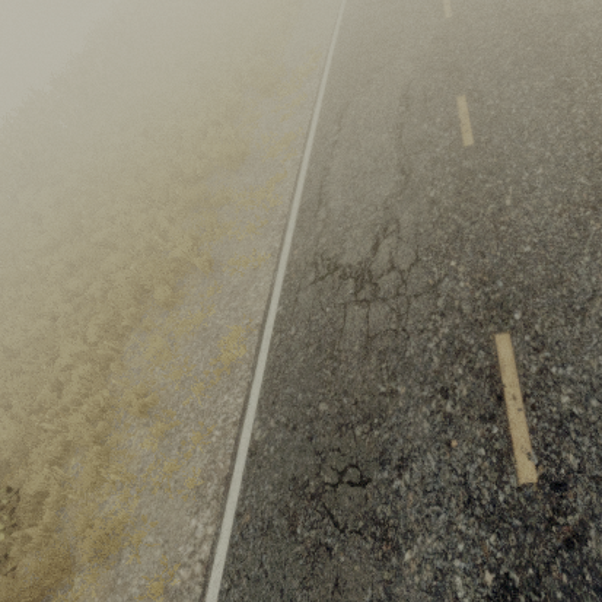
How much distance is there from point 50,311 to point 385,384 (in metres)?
9.01

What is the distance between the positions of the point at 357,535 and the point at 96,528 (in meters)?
3.67

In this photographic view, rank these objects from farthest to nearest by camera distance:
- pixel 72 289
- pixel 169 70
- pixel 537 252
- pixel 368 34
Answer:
pixel 169 70, pixel 368 34, pixel 72 289, pixel 537 252

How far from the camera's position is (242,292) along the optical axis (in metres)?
9.02

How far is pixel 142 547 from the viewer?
6.72m

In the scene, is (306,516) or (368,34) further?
(368,34)

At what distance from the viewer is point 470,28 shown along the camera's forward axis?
34.8 feet

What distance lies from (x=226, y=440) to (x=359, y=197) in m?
4.81

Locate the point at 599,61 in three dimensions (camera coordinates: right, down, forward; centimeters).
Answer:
(551, -441, 776)

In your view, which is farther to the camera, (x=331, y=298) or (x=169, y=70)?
(x=169, y=70)

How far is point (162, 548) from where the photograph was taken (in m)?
6.54

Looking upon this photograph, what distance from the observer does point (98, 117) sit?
20401 millimetres

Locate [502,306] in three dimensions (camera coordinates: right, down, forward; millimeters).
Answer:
(2615, 70, 5772)

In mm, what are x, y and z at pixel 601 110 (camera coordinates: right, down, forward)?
(4983, -3171, 7025)

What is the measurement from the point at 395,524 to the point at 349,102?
961 cm

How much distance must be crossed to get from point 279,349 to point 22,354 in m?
6.85

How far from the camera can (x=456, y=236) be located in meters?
6.86

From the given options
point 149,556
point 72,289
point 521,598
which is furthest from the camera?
point 72,289

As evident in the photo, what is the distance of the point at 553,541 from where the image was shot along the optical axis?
413 centimetres

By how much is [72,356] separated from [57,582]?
4.58 m

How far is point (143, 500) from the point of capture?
7183 millimetres

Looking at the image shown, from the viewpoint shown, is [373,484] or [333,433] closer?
[373,484]

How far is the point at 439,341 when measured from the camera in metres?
5.94
